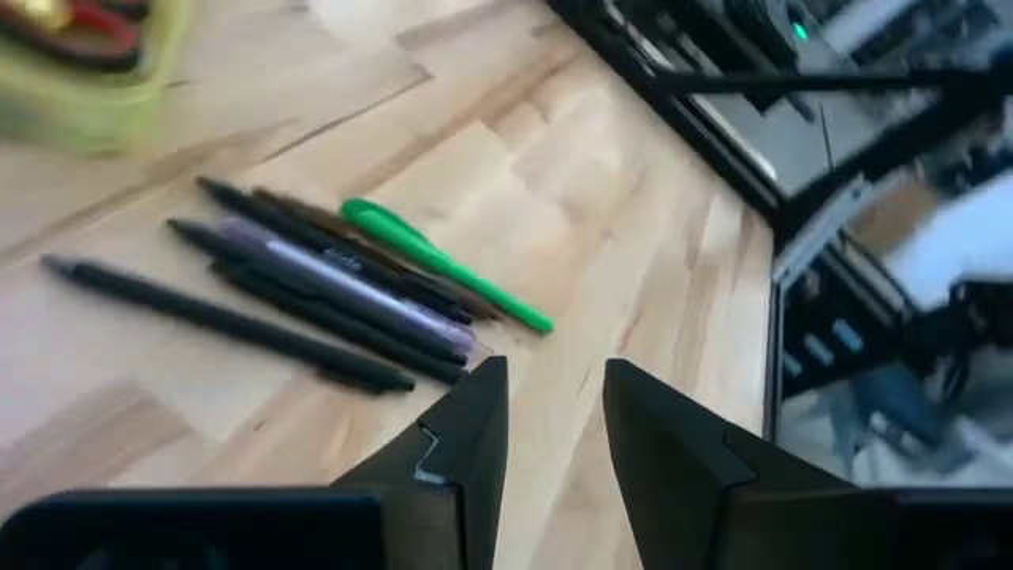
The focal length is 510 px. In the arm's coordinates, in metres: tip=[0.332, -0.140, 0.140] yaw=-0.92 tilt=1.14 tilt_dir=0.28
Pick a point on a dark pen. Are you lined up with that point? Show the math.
Dark pen: pixel (350, 369)
Spot straight below the gripper: (317, 511)
Gap right in the picture ~ -0.001 m
Gap up in the picture ~ 0.058 m
Picture right, in the arm's axes = (cos(yaw), sin(yaw)) = (cos(-0.92), sin(-0.92)) = (0.606, -0.796)
Picture up, in the arm's axes = (-sin(yaw), cos(yaw)) = (0.796, 0.606)
Move = gap right * picture right + gap up * picture up = -0.001 * (0.606, -0.796) + 0.058 * (0.796, 0.606) = (0.046, 0.036) m
New position = tip + move = (0.332, -0.140) + (0.046, 0.036) = (0.378, -0.104) m
Distance to move = sqrt(0.046**2 + 0.036**2) = 0.058 m
Lined up (within 0.02 m)? 0.058 >= 0.02, so no
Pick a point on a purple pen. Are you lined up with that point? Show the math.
Purple pen: pixel (238, 228)
Spot straight below the gripper: (317, 511)
Gap right in the picture ~ -0.064 m
Gap up in the picture ~ 0.110 m
Picture right, in the arm's axes = (cos(yaw), sin(yaw)) = (cos(-0.92), sin(-0.92)) = (0.606, -0.796)
Picture up, in the arm's axes = (-sin(yaw), cos(yaw)) = (0.796, 0.606)
Move = gap right * picture right + gap up * picture up = -0.064 * (0.606, -0.796) + 0.110 * (0.796, 0.606) = (0.049, 0.118) m
New position = tip + move = (0.332, -0.140) + (0.049, 0.118) = (0.381, -0.022) m
Distance to move = sqrt(0.049**2 + 0.118**2) = 0.128 m
Lined up (within 0.02 m)? 0.128 >= 0.02, so no
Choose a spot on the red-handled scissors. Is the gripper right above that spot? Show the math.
Red-handled scissors: pixel (92, 41)
Spot straight below the gripper: (317, 511)
Gap right in the picture ~ -0.150 m
Gap up in the picture ~ 0.182 m
Picture right, in the arm's axes = (cos(yaw), sin(yaw)) = (cos(-0.92), sin(-0.92)) = (0.606, -0.796)
Picture up, in the arm's axes = (-sin(yaw), cos(yaw)) = (0.796, 0.606)
Move = gap right * picture right + gap up * picture up = -0.150 * (0.606, -0.796) + 0.182 * (0.796, 0.606) = (0.054, 0.230) m
New position = tip + move = (0.332, -0.140) + (0.054, 0.230) = (0.386, 0.090) m
Distance to move = sqrt(0.054**2 + 0.230**2) = 0.236 m
Lined up (within 0.02 m)? 0.236 >= 0.02, so no
